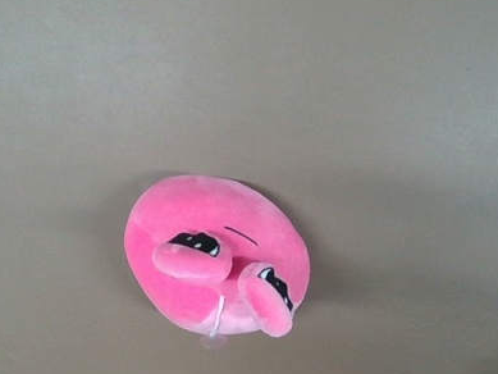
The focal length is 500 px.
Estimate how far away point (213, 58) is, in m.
0.507
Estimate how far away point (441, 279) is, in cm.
55.1
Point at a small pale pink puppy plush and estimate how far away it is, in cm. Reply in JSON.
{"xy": [216, 256], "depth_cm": 38.3}
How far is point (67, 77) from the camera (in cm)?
52.0
